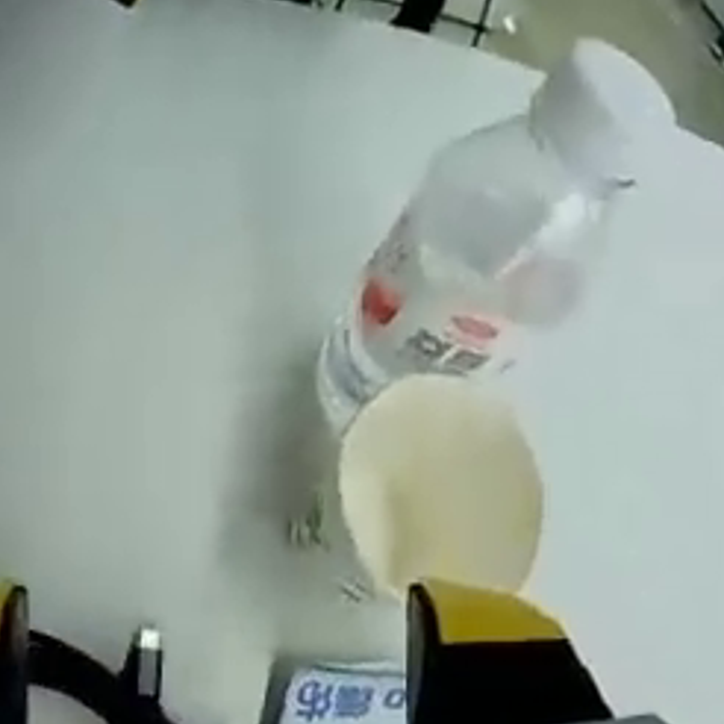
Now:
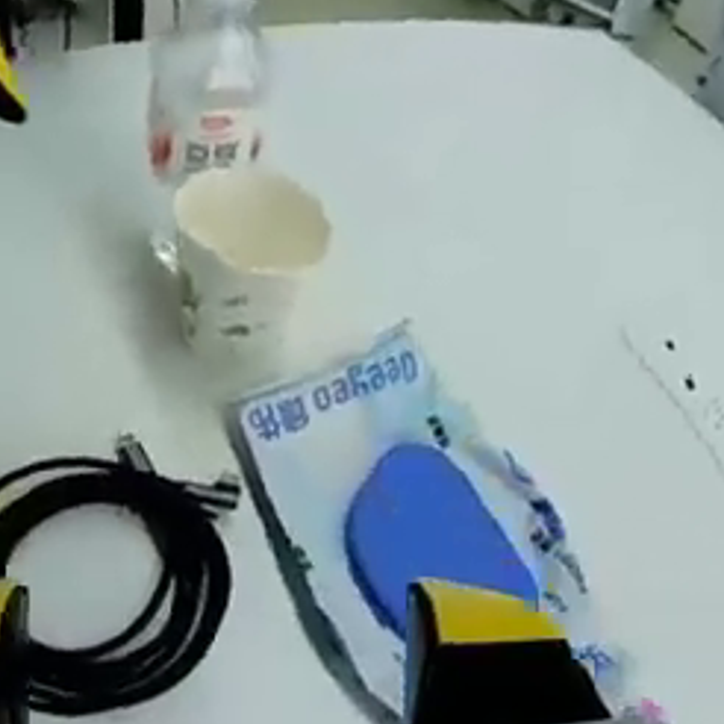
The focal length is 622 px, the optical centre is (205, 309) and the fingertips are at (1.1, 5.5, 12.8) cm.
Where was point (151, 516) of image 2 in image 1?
out of view
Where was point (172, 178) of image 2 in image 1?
[381, 350]
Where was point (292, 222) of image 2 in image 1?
[496, 496]
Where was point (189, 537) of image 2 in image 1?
out of view
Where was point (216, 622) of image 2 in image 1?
out of view
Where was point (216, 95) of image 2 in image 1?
[496, 287]
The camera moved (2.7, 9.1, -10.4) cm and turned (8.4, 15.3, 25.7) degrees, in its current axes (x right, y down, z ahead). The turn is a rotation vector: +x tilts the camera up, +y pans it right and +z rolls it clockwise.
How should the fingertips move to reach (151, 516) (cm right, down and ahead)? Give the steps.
In image 1: out of view, so can't triangulate
Estimated depth ≈ 24.6 cm
Right of the camera ≈ -2.2 cm
Down from the camera ≈ 8.6 cm
Offset = (right, down, depth) - fingertips = (-2.2, 8.6, 24.6) - (1.1, 5.5, 12.8) = (-3.3, 3.1, 11.8) cm
Would the fingertips close on that exact spot? no
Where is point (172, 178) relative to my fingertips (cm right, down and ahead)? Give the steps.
In image 1: (381, 350)
Lens distortion: small
Corrected for the turn = (381, 350) rotated by (-8.4, -15.3, -25.7) degrees = (237, 394)
Shift in y = 394 - 178 = 216 px
Pixels from centre = 394 - 309 = 85 px
Depth = (focal length × move down - pixels from centre × move ahead) / shift = (622 × 9.1 - 85 × (-10.4)) / 216 = (5660.2 - (-884)) / 216 = 6544.2 / 216 = 30.3 cm
Right of the camera = (x - centre x) × depth / focal length = (172 - 205) × 30.3 / 622 = -1.6 cm
Down from the camera = (y - centre y) × depth / focal length = (178 - 309) × 30.3 / 622 = -6.4 cm
Offset = (right, down, depth) - fingertips = (-1.6, -6.4, 30.3) - (1.1, 5.5, 12.8) = (-2.7, -11.9, 17.5) cm
Would the fingertips close on that exact spot? no
